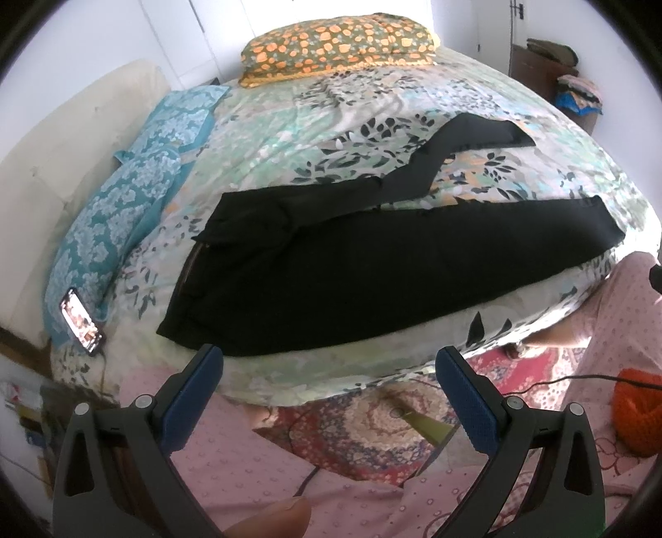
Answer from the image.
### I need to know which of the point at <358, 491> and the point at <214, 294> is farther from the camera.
The point at <214, 294>.

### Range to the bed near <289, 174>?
Approximately 55.2 cm.

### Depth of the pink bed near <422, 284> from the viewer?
I can't answer that: there isn't a pink bed in the photo.

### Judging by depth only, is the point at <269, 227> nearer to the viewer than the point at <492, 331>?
No.

